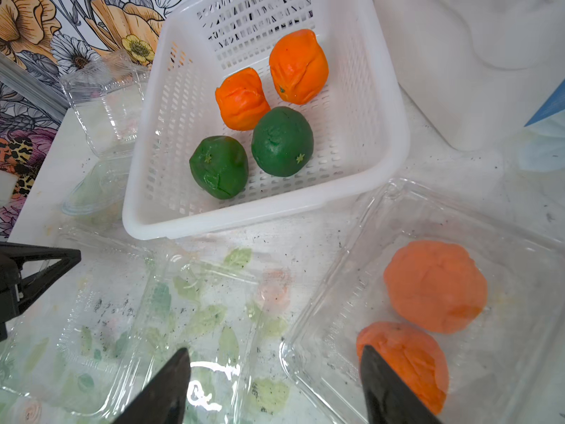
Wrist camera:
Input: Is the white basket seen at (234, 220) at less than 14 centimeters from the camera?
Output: no
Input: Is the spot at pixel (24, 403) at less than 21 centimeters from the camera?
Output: no
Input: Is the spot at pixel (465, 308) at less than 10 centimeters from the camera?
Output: no
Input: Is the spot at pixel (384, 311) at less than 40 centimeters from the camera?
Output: yes
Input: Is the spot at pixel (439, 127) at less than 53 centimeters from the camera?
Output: yes
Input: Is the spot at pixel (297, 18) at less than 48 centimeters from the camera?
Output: yes
